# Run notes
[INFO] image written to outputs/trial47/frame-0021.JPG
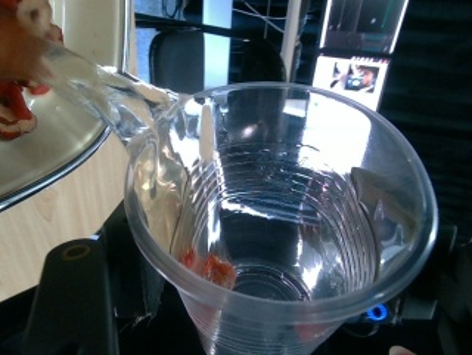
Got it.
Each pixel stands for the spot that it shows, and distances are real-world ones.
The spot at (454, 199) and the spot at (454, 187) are 0.1 m apart.
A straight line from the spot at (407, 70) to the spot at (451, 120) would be 0.4 m long.
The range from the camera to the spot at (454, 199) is 2.1 m.
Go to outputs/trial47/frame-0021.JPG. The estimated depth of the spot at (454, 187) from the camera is 2.1 m.
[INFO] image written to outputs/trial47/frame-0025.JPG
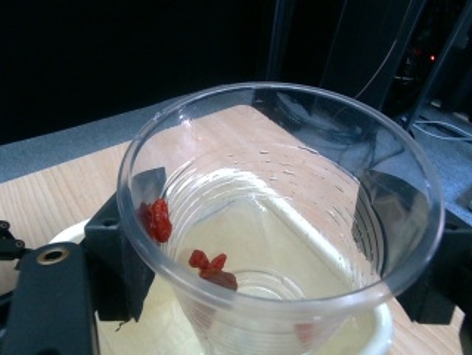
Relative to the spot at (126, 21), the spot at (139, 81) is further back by 0.2 m.
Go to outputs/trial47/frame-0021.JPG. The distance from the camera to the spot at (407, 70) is 1.7 m.
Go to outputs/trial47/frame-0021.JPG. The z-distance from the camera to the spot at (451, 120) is 1.9 m.
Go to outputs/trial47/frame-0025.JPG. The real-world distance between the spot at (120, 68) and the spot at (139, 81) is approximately 0.1 m.
